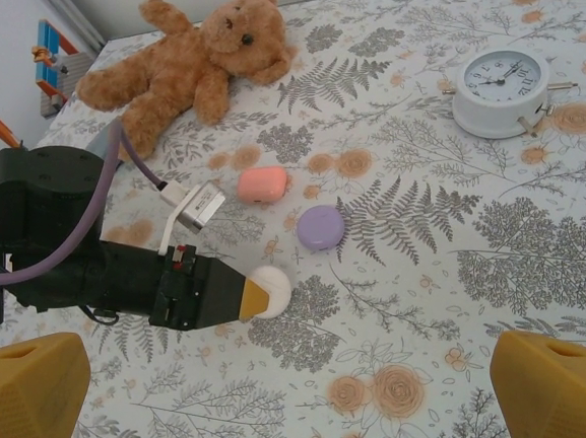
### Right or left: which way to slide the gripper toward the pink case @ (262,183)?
Left, that's it.

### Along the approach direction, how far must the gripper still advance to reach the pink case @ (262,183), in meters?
About 0.357 m along the axis.

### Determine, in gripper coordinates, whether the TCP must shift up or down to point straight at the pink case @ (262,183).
You'd move down.

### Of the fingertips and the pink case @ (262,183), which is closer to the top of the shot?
The pink case @ (262,183) is closer to the top edge than the fingertips.

